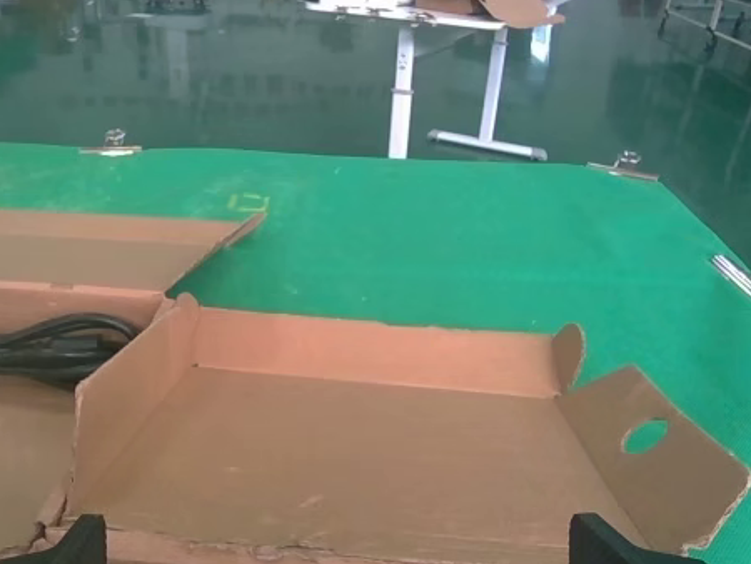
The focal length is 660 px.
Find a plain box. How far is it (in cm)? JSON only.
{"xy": [306, 483], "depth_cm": 30.5}
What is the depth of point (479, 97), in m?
3.187
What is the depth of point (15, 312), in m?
0.420
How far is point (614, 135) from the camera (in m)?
2.835
